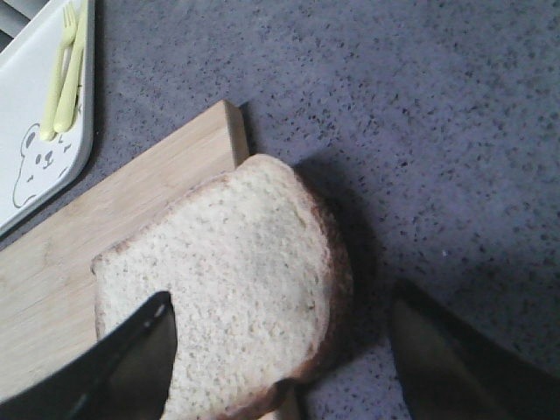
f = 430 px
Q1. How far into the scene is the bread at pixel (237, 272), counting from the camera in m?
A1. The photo places the bread at pixel (237, 272) at a depth of 0.18 m.

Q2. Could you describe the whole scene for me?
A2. A slice of bread rests on a light wooden board, on a dark speckled surface. In the upper left corner there is a white tray holding pale yellow utensils, one of them a fork. Two dark, blurry gripper fingers reach in from the bottom edge.

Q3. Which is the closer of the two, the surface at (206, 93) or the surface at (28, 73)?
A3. Between the surface at (206, 93) and the surface at (28, 73), the lens is nearest to the surface at (206, 93).

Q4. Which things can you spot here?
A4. Bread, wooden board, white tray, pale yellow utensils, gripper fingers

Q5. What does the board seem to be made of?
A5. It seems to be made of light-coloured wood.

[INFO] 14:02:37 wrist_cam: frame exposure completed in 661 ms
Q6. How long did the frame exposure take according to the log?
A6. The log says the frame exposure took 661 ms.

